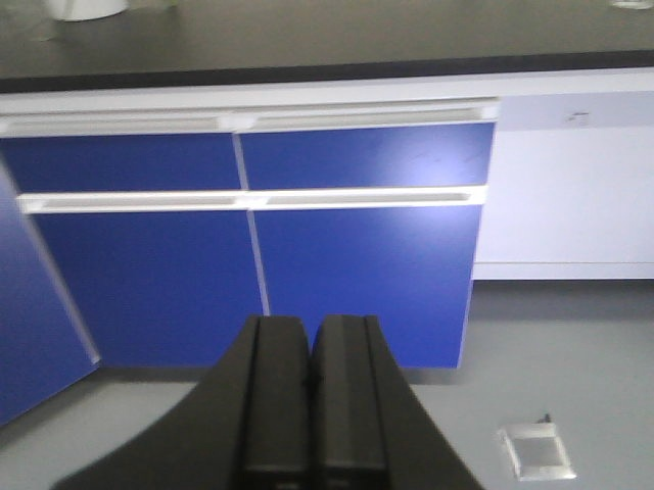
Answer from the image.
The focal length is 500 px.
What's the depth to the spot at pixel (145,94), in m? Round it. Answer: 0.74 m.
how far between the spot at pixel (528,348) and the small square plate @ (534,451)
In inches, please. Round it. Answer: 11 in.
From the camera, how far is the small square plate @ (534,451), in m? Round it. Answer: 1.04 m.
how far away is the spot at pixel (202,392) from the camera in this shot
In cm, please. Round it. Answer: 8 cm.
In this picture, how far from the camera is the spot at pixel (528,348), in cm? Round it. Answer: 127 cm.
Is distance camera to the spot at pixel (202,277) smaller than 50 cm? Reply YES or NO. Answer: NO.
